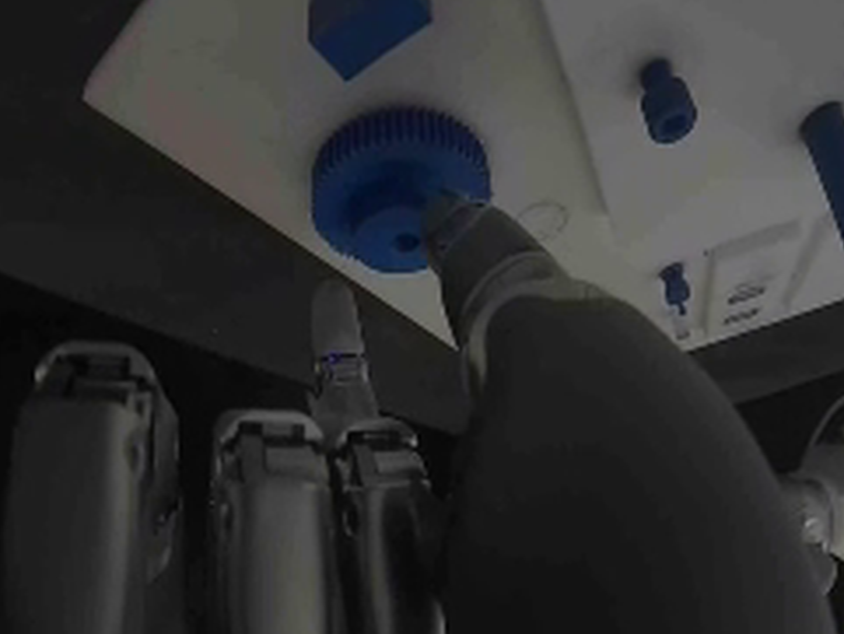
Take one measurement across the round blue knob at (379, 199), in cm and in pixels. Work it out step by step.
Real size: about 5.2 cm
Edge pixels: (334, 250), (451, 120)
Size in the image = sqrt((451 - 334)^2 + (250 - 120)^2) = 175 px
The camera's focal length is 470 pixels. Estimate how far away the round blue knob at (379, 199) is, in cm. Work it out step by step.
Depth = focal length * real size / size in the image = 470 * 5.2 / 175 = 14.0 cm
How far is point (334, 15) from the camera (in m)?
0.076
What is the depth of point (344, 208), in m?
0.142
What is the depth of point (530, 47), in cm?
11.5
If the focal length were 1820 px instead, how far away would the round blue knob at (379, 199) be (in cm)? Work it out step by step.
Depth = focal length * real size / size in the image = 1820 * 5.2 / 175 = 54.1 cm
